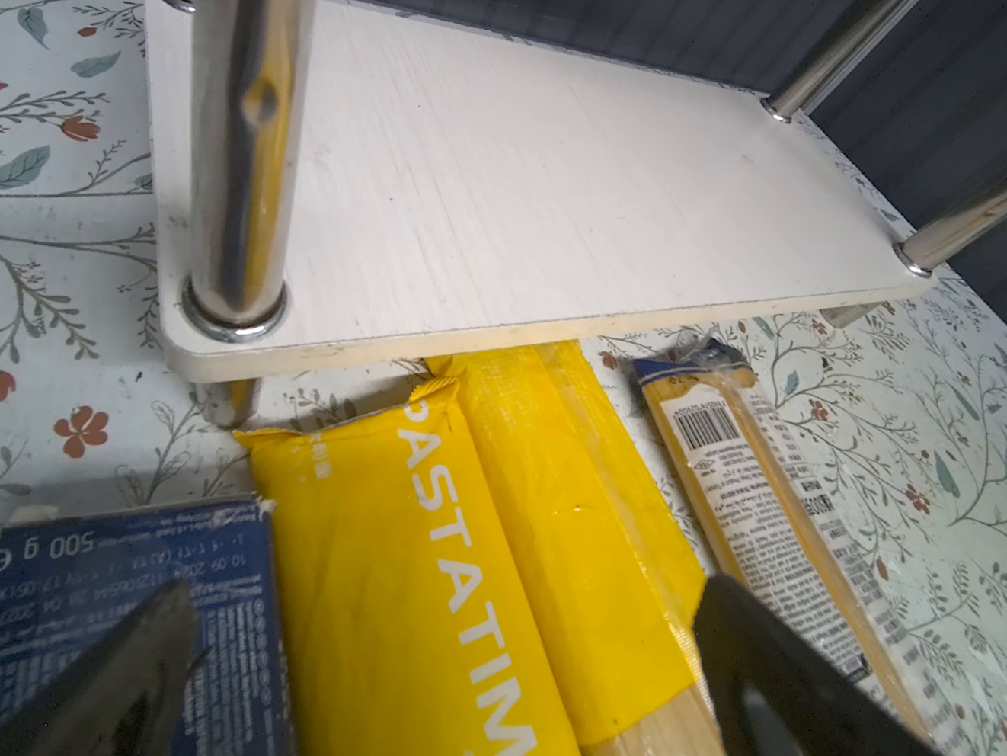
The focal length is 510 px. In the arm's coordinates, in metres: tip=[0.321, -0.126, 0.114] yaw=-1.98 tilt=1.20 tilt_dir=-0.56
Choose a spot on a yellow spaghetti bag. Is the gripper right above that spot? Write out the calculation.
Yellow spaghetti bag: at (417, 660)
Going straight down, the gripper lands at: (357, 663)
Error right in the picture ≈ 0.018 m
Error up in the picture ≈ 0.001 m
Picture right, in the arm's axes = (cos(yaw), sin(yaw)) = (cos(-1.98), sin(-1.98)) = (-0.398, -0.917)
Picture up, in the arm's axes = (-sin(yaw), cos(yaw)) = (0.917, -0.398)
Move = error right * picture right + error up * picture up = 0.018 * (-0.398, -0.917) + 0.001 * (0.917, -0.398) = (-0.006, -0.017) m
Goal = tip + move = (0.321, -0.126) + (-0.006, -0.017) = (0.315, -0.143) m
Distance to move = sqrt((-0.006)^2 + (-0.017)^2) = 0.018 m
Lined up (within 0.02 m)? 0.018 < 0.02, so yes
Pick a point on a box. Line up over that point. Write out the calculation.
Box: at (66, 574)
Going straight down, the gripper lands at: (357, 663)
Error right in the picture ≈ -0.079 m
Error up in the picture ≈ 0.013 m
Picture right, in the arm's axes = (cos(yaw), sin(yaw)) = (cos(-1.98), sin(-1.98)) = (-0.398, -0.917)
Picture up, in the arm's axes = (-sin(yaw), cos(yaw)) = (0.917, -0.398)
Move = error right * picture right + error up * picture up = -0.079 * (-0.398, -0.917) + 0.013 * (0.917, -0.398) = (0.043, 0.067) m
Goal = tip + move = (0.321, -0.126) + (0.043, 0.067) = (0.364, -0.059) m
Distance to move = sqrt(0.043^2 + 0.067^2) = 0.080 m
Lined up before the move (within 0.02 m)? 0.080 >= 0.02, so no
